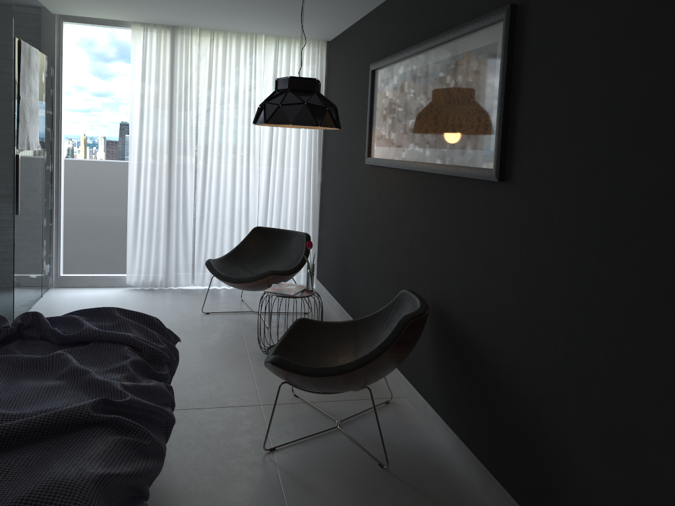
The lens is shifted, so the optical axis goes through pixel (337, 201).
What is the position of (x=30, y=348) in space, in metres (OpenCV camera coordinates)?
(-1.29, 0.62, 2.45)

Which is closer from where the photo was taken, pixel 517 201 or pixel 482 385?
pixel 517 201

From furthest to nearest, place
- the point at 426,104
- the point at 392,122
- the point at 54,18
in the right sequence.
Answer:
1. the point at 54,18
2. the point at 392,122
3. the point at 426,104

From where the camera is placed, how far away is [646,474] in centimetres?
164

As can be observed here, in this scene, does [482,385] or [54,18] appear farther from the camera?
[54,18]

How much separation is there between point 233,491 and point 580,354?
150 centimetres

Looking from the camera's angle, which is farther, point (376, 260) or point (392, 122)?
point (376, 260)

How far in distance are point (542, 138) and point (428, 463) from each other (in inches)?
62.5

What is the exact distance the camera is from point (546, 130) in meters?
2.16

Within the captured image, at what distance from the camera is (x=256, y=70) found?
5631 millimetres

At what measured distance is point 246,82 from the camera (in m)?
5.63

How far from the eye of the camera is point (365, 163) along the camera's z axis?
429 cm

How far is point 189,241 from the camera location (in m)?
5.66

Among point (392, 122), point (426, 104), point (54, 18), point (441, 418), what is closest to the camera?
point (441, 418)

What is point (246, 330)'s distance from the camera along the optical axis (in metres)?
4.50

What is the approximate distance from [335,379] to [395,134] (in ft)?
5.61

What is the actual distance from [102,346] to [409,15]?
254 cm

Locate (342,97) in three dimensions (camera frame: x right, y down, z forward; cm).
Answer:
(4, -92, 515)

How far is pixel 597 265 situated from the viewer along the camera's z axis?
1.86 meters

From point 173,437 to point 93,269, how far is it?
3.20 m

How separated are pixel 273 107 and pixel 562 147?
2.09 m

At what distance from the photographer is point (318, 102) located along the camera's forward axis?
375 cm

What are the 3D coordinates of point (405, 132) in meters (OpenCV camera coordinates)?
(0.42, -0.42, 3.58)
